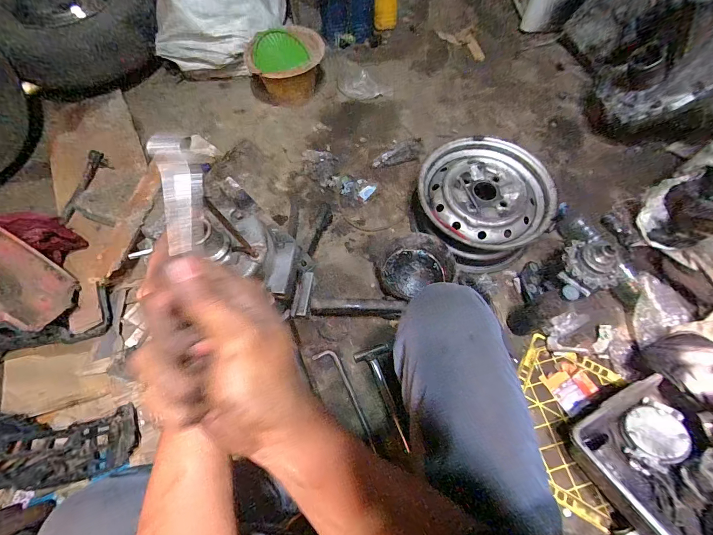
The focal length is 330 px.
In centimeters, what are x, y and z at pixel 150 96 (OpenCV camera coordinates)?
(-73.3, -60.8, 118.0)

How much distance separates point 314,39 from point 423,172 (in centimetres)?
59.6

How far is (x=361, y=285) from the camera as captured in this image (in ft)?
2.946

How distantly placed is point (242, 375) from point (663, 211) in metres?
1.118

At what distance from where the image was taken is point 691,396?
2.239 feet

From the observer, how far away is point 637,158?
41.11 inches

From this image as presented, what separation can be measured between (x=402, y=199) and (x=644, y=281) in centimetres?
64.4

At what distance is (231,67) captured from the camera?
3.794 feet

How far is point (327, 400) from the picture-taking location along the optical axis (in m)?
0.792

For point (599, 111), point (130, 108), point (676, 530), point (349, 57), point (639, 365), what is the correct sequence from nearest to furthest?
point (676, 530) < point (639, 365) < point (599, 111) < point (130, 108) < point (349, 57)

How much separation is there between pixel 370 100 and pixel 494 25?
2.176 ft

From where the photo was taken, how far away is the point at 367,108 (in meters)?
1.163

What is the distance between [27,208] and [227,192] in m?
0.973

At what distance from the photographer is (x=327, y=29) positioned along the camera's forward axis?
1239 millimetres

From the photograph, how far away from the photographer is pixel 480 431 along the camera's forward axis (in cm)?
36.9

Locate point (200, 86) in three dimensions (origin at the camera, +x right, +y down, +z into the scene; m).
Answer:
(-0.568, -0.658, 1.208)

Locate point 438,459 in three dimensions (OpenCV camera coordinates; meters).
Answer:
(0.094, 0.219, 0.380)

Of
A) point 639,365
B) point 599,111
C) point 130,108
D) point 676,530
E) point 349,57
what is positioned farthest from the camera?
point 349,57

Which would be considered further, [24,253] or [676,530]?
[24,253]

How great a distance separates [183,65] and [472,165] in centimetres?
104.1

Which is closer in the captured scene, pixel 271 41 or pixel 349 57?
pixel 271 41

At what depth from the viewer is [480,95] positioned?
3.733 feet
